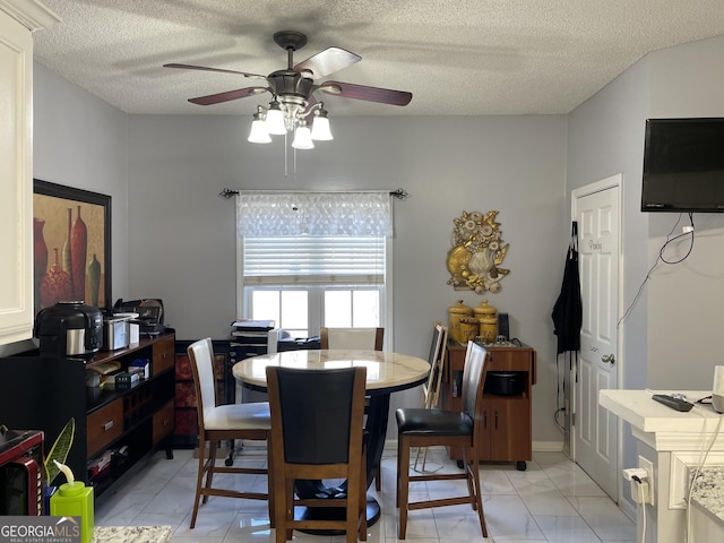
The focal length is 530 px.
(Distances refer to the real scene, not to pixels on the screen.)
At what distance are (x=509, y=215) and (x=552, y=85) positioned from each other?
1074mm

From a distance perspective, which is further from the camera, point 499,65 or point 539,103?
point 539,103

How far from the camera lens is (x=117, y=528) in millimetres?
1266

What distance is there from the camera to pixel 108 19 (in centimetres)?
259

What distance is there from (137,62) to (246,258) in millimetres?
1654

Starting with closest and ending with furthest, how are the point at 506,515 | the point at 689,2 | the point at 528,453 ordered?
the point at 689,2 → the point at 506,515 → the point at 528,453

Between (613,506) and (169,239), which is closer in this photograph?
(613,506)

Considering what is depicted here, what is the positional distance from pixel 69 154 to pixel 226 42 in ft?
4.64

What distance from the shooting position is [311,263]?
4293 mm

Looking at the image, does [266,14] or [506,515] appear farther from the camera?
[506,515]

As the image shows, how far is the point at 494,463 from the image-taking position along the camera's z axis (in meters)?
3.92

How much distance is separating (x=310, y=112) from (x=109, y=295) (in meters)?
2.29

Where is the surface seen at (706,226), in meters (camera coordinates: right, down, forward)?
(1.82, -0.24, 2.80)

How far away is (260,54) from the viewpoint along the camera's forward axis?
9.87 ft

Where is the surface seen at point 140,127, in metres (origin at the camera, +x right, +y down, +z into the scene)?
(-1.78, -1.16, 4.26)

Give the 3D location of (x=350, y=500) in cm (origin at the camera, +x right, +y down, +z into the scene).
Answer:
(-6, 108, 250)

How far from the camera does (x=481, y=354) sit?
2.98 m

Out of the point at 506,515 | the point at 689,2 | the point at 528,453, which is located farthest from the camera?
the point at 528,453

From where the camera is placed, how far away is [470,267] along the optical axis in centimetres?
424

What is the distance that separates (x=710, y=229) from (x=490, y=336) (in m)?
1.65

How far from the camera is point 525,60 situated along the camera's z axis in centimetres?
309

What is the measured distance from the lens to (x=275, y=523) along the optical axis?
273 cm

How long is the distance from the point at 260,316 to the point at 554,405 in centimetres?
247
